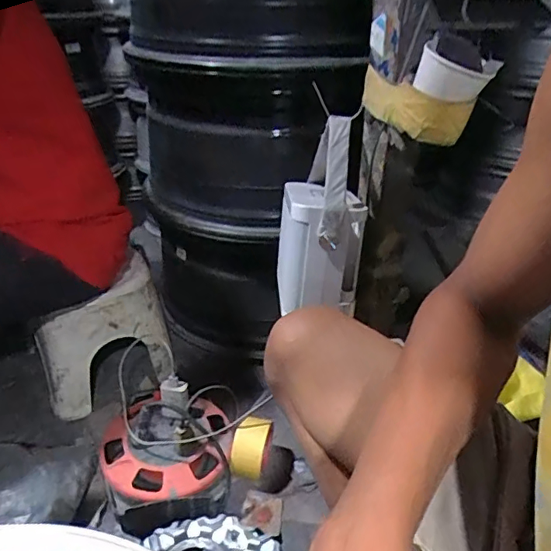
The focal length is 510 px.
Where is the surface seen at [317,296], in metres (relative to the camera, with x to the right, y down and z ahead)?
(0.054, 0.027, 0.657)

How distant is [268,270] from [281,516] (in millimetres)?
484

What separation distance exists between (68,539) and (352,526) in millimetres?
253

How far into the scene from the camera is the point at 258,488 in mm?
823

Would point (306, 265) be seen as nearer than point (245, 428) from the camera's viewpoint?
Yes

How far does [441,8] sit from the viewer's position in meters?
0.562

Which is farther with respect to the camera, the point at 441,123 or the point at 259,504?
the point at 259,504

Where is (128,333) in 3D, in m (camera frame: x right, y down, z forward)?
(-0.266, 0.104, 0.915)

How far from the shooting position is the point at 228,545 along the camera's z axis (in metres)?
0.688

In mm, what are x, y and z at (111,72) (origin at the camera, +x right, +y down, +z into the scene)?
(-417, -515, 1285)

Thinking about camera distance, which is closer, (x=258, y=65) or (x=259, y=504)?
(x=258, y=65)

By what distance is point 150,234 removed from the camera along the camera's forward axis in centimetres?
146.8

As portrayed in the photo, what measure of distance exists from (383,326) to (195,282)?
17.02 inches

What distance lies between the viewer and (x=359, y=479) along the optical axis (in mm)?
308

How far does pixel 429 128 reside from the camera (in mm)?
573

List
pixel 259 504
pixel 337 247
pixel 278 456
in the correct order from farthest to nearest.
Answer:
pixel 278 456 → pixel 259 504 → pixel 337 247

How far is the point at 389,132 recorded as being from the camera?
0.614 meters

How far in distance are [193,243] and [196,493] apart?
1.542 ft

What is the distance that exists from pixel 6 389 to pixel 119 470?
0.379 m

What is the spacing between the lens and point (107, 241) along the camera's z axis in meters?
0.889

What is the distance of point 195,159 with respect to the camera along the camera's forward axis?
872 millimetres

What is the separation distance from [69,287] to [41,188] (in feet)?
0.529

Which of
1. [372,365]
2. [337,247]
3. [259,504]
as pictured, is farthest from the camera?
[259,504]
